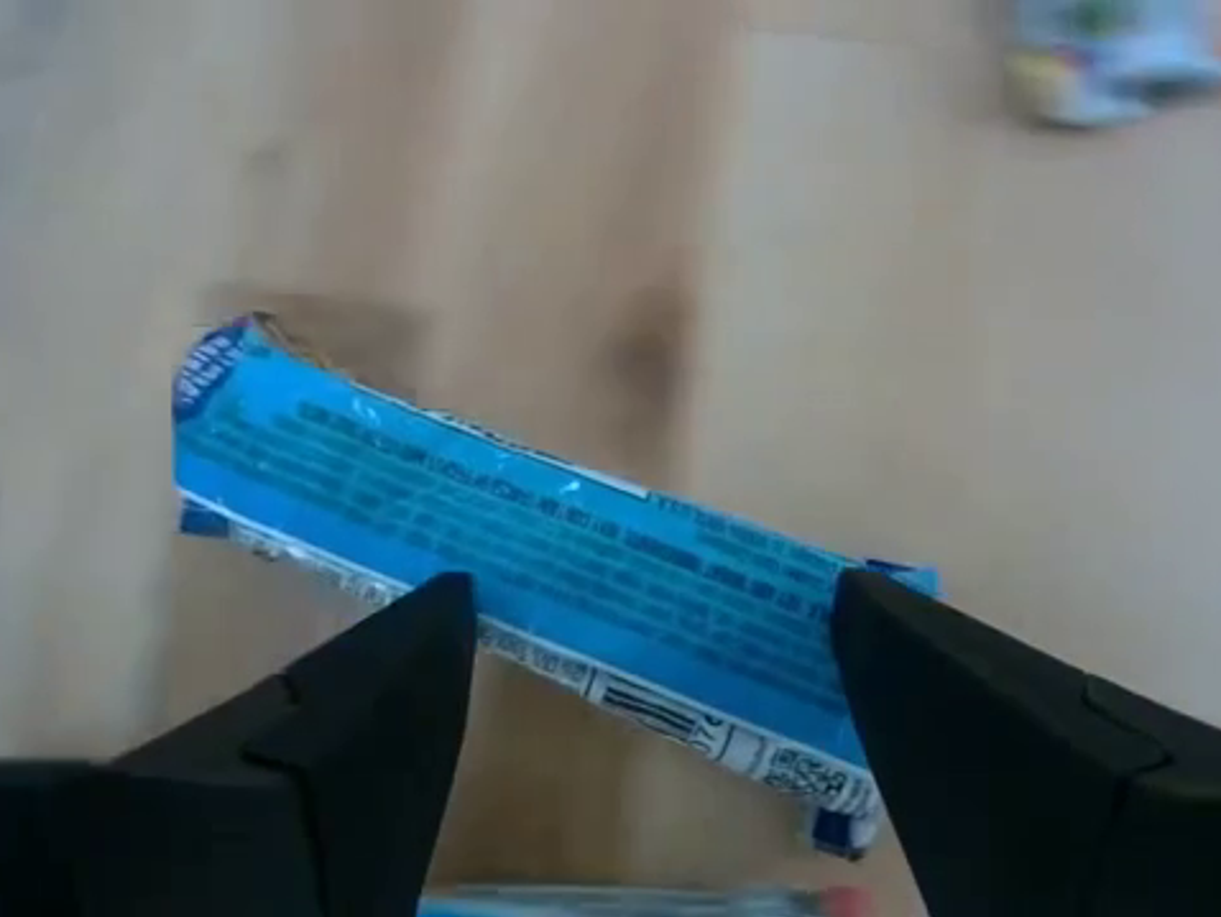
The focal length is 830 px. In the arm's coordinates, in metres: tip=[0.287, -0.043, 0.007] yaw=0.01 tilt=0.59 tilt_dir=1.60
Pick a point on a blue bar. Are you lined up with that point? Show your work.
Blue bar: at (532, 568)
Spot straight below the gripper: (662, 613)
Error right in the picture: about -0.017 m
Error up in the picture: about 0.006 m
Picture right, in the arm's axes = (cos(yaw), sin(yaw)) = (cos(0.01), sin(0.01)) = (1.000, 0.010)
Picture up, in the arm's axes = (-sin(yaw), cos(yaw)) = (-0.010, 1.000)
Move = error right * picture right + error up * picture up = -0.017 * (1.000, 0.010) + 0.006 * (-0.010, 1.000) = (-0.017, 0.006) m
Target = tip + move = (0.287, -0.043) + (-0.017, 0.006) = (0.270, -0.037) m
Length of the move = sqrt((-0.017)^2 + 0.006^2) = 0.018 m
Lined up (within 0.02 m)? 0.018 < 0.02, so yes
